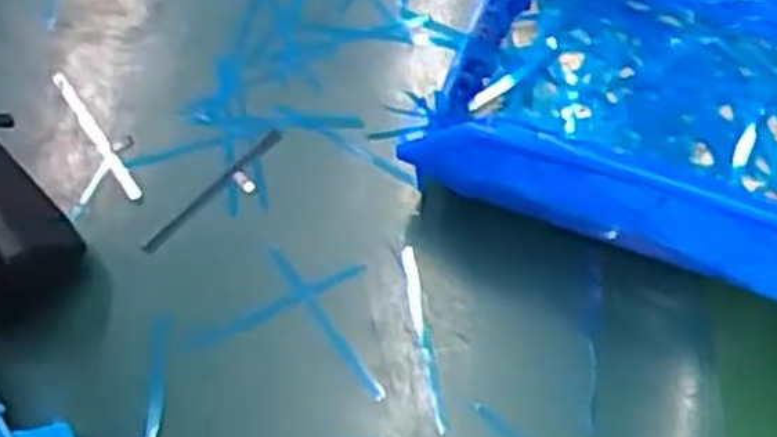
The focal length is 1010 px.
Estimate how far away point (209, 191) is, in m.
0.342
